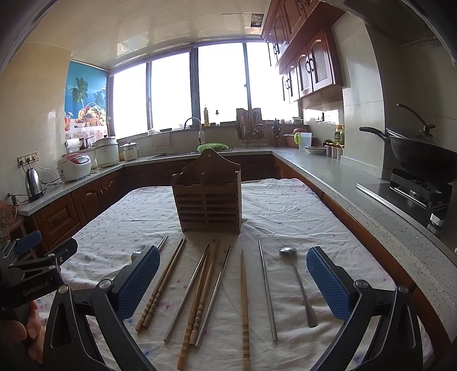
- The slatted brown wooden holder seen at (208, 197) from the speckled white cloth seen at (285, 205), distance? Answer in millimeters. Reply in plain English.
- Straight-line distance, the slatted brown wooden holder to the speckled white cloth: 256 millimeters.
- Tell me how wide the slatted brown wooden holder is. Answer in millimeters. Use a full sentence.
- From the image, the width of the slatted brown wooden holder is estimated at 152 millimeters.
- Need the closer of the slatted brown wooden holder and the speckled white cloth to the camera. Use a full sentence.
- Between the slatted brown wooden holder and the speckled white cloth, the one more in the foreground is the slatted brown wooden holder.
